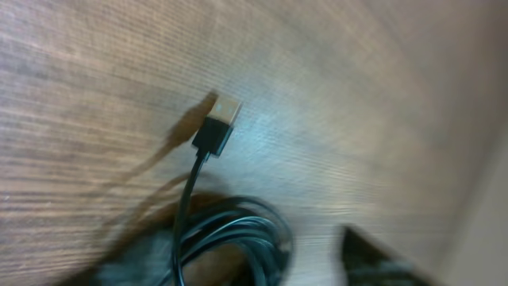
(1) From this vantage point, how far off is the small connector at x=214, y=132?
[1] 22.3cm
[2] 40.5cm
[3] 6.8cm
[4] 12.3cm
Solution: 4
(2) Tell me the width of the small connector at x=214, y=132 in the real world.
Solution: 1.4cm.
